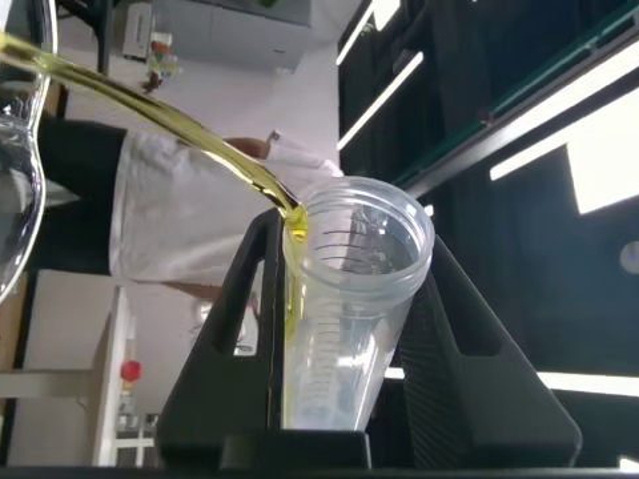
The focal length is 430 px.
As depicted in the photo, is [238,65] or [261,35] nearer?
[261,35]

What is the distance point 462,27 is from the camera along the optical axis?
151.60 inches

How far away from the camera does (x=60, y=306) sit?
2784 millimetres

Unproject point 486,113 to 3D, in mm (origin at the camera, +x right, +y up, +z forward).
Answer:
(1283, 968, 3376)

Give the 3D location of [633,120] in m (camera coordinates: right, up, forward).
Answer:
(1.820, 0.692, 2.564)

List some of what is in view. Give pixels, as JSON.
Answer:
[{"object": "beaker", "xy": [1, 200]}, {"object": "nearly drained tube", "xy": [346, 306]}]

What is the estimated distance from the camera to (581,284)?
10.485ft

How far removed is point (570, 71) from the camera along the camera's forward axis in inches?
103.45

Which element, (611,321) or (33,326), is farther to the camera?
(611,321)

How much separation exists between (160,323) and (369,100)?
3373 mm

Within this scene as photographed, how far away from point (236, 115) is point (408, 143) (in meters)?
1.981

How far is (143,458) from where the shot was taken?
155.5 centimetres

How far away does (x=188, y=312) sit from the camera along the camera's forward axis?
294.0 centimetres

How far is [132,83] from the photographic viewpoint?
116.98 inches

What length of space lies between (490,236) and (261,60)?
2469mm

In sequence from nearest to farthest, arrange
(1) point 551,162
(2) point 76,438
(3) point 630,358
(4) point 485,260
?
1. (2) point 76,438
2. (3) point 630,358
3. (1) point 551,162
4. (4) point 485,260

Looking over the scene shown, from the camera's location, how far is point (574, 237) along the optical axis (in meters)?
3.224

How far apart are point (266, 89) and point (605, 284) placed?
293.4 centimetres
